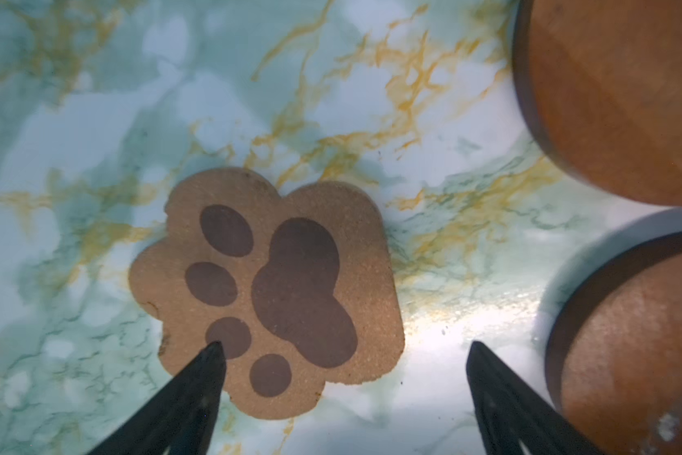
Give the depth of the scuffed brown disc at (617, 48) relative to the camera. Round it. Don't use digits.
nine centimetres
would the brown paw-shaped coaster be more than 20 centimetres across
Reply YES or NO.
NO
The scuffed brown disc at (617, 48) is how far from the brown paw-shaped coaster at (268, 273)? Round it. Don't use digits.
fifteen centimetres
